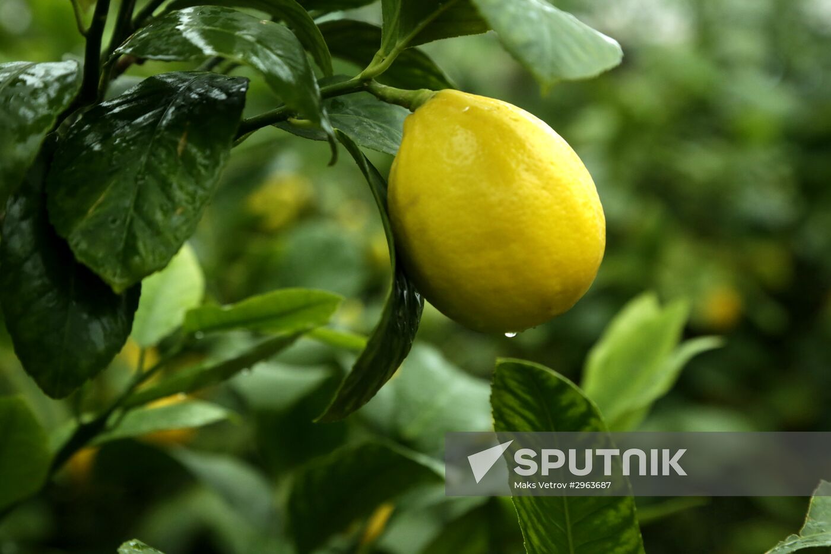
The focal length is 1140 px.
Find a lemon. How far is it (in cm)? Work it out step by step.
Position in the image: (494, 213)
Edge pixels: (429, 100), (552, 316)
Apparent size = √((552 − 429)² + (316 − 100)²) = 249 px
Real size ≈ 8.5 cm
Distance = focal length × real size / apparent size = 1140 × 8.5 / 249 = 38.9 cm
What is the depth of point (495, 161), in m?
0.386
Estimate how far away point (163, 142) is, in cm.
38.3
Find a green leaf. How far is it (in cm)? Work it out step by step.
Position in the image: (390, 321)
Edge pixels: (353, 141), (368, 401)
Apparent size = √((368 − 353)² + (401 − 141)²) = 260 px
Real size ≈ 8.8 cm
Distance = focal length × real size / apparent size = 1140 × 8.8 / 260 = 38.6 cm
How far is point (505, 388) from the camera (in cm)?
43.0
